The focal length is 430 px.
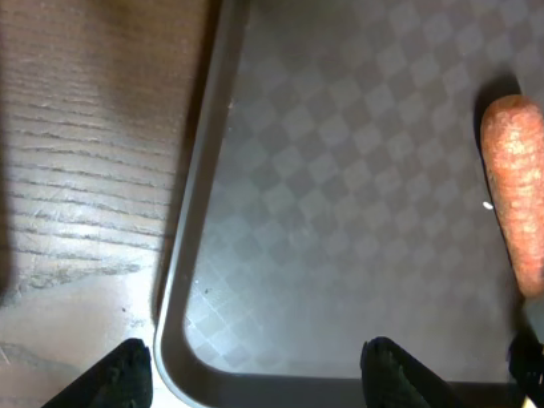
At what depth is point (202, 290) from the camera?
20.6 centimetres

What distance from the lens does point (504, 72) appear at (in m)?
0.211

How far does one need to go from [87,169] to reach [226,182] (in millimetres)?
59

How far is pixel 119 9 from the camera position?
158 mm

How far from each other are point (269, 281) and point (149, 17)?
0.422ft

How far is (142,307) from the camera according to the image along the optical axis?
20.2 centimetres

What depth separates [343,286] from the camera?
22.7 centimetres

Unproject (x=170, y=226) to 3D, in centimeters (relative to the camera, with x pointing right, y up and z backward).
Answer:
(-4.6, -1.0, -19.3)

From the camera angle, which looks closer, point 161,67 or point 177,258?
point 161,67

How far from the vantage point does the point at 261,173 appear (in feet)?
0.636

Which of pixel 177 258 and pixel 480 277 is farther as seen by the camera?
pixel 480 277

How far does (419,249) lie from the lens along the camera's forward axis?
0.232 metres

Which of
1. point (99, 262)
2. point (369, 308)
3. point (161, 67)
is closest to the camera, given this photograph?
point (161, 67)

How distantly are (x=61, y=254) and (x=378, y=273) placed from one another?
15.5 cm

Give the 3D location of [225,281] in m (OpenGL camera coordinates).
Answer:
(-0.023, -0.037, -0.207)

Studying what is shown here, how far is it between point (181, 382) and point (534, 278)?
0.198m

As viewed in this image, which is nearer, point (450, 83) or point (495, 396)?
point (450, 83)

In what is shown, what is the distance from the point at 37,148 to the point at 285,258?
11.9cm

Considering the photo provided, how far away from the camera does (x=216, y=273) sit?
205 mm

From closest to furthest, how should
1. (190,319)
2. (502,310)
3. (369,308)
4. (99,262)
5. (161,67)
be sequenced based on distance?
(161,67) < (99,262) < (190,319) < (369,308) < (502,310)

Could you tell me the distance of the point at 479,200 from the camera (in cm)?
23.2

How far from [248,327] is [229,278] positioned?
0.031 meters

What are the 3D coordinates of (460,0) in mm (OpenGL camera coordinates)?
(82, 89, -193)
